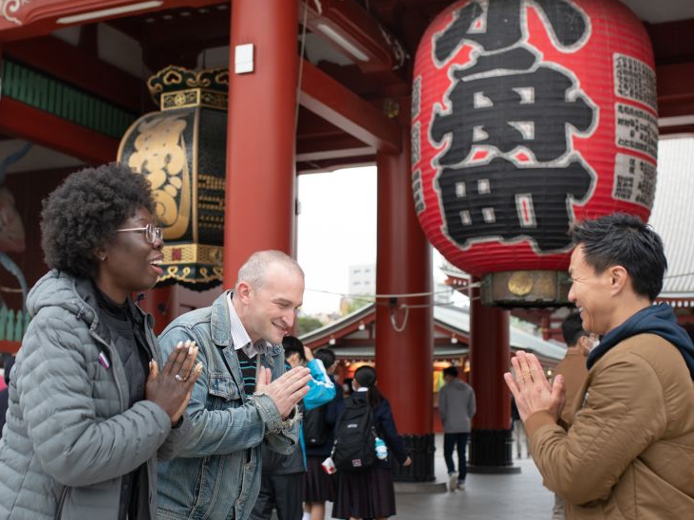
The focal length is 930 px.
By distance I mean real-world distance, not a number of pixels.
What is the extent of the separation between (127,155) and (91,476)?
7.50 meters

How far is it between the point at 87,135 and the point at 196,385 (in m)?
9.20

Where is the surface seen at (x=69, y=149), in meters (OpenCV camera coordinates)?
(-3.32, -1.33, 10.98)

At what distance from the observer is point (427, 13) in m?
11.4

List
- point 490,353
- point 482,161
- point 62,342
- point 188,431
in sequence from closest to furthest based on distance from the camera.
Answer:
point 62,342, point 188,431, point 482,161, point 490,353

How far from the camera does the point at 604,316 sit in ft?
7.98

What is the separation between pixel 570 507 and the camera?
2362 millimetres

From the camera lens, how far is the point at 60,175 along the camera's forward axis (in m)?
13.2

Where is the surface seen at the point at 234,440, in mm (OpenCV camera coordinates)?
(-317, 507, 2586)

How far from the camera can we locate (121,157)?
30.1 feet

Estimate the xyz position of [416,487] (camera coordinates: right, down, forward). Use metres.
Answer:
(0.83, 2.73, 11.18)

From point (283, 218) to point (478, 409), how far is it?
724 cm

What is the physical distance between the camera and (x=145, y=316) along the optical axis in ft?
8.02

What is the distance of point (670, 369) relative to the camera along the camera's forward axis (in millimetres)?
2214

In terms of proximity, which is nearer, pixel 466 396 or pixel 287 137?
pixel 287 137

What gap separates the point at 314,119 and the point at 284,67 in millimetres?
4898

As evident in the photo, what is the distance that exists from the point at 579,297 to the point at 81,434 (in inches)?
51.4

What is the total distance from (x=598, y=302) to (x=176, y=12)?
9.85 m

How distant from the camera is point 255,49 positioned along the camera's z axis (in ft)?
26.0

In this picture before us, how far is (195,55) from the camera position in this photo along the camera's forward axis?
39.6 feet

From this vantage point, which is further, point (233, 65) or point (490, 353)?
point (490, 353)

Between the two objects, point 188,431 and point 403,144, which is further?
point 403,144

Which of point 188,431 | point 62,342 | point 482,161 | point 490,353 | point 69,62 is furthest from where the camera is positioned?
point 490,353
